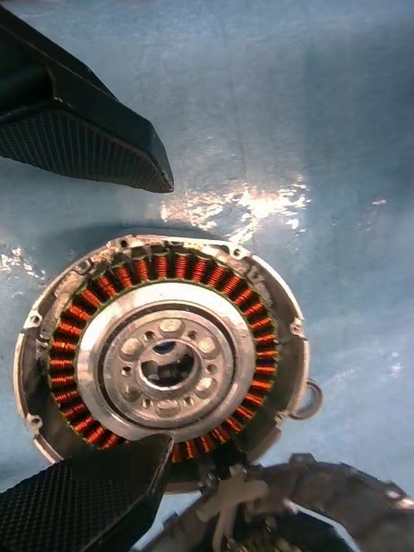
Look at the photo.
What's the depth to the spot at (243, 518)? Around 11.0cm.
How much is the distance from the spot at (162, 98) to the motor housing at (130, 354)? Around 9.2cm.
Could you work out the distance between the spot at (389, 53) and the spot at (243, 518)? Around 17.5cm.
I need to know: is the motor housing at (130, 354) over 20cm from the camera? No.
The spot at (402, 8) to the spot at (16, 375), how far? Around 19.1cm.
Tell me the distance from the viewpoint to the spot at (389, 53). Around 13.9cm.
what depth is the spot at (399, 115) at Around 14.6cm.
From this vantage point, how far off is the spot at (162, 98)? Around 12.9cm.
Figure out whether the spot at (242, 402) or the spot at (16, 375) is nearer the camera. The spot at (16, 375).
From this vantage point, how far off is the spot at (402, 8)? Around 13.6cm.
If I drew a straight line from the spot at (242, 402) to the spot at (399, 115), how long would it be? Around 13.1cm.
